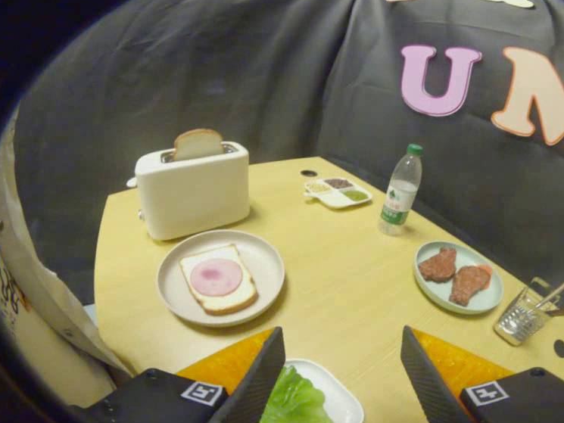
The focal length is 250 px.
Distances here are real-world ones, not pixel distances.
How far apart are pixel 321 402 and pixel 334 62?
1151 mm

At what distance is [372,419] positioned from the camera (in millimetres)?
172

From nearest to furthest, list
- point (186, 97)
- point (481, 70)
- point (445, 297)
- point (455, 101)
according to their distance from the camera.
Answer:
point (445, 297) → point (481, 70) → point (455, 101) → point (186, 97)

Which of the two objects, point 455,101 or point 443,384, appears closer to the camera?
point 443,384

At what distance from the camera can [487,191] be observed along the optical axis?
1.542 feet

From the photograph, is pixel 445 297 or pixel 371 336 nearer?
pixel 371 336

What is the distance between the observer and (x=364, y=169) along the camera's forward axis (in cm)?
86.4

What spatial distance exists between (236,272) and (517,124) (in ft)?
2.27

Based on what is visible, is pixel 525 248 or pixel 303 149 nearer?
pixel 525 248

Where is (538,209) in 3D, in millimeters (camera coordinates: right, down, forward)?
(579, -30, 344)

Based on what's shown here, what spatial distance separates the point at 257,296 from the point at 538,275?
0.68 meters

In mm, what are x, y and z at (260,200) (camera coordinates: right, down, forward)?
(-55, -34, 636)

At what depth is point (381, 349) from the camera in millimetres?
264

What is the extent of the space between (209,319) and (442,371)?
0.30m

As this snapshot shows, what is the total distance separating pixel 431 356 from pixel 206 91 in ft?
3.31

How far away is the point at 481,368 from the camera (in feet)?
0.19

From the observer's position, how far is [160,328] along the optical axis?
0.29m

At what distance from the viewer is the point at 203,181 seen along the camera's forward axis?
0.44m

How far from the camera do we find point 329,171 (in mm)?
844

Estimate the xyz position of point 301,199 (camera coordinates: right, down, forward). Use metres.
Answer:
(0.050, -0.036, 0.646)

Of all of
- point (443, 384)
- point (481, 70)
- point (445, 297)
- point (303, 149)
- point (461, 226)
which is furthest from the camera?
point (303, 149)

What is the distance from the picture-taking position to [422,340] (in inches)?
3.82

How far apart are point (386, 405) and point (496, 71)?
81.1 cm
